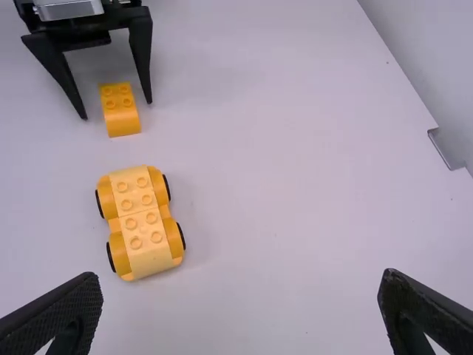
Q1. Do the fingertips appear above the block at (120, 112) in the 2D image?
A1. No.

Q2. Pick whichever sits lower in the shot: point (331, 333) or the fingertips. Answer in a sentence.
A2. Point (331, 333) is lower in the shot.

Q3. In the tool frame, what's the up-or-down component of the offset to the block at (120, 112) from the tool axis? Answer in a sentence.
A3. From the hand camera's perspective, the block at (120, 112) is offset from the gripper centerline by 0.4 inches up.

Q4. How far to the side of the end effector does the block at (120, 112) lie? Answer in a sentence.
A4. Seen from the wrist camera, the block at (120, 112) is offset from the fingertips by 4.6 inches to the left.

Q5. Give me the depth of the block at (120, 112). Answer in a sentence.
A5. Relative to the camera, the block at (120, 112) sits at a depth of 11.2 inches.

